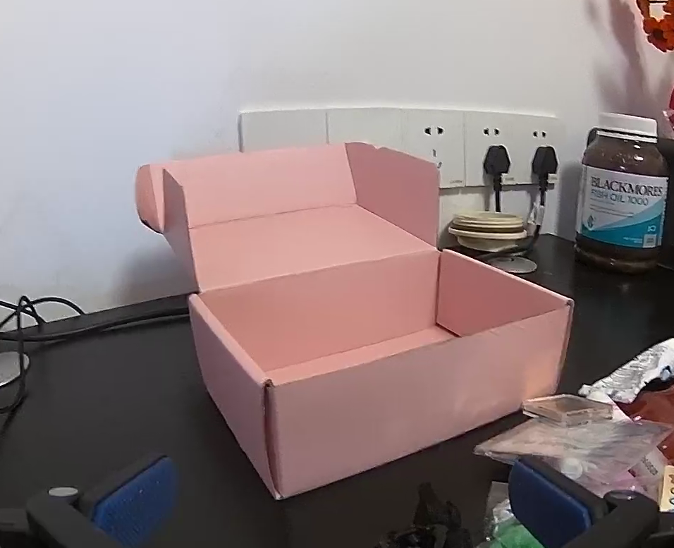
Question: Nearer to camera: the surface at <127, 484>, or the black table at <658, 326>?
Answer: surface at <127, 484>

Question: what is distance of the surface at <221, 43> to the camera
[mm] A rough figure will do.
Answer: 450

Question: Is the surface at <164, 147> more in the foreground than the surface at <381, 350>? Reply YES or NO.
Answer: NO.

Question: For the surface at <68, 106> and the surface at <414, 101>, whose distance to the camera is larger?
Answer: surface at <414, 101>

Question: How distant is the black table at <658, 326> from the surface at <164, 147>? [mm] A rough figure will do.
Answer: 450

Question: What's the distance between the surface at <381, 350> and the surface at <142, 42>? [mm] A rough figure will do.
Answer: 338

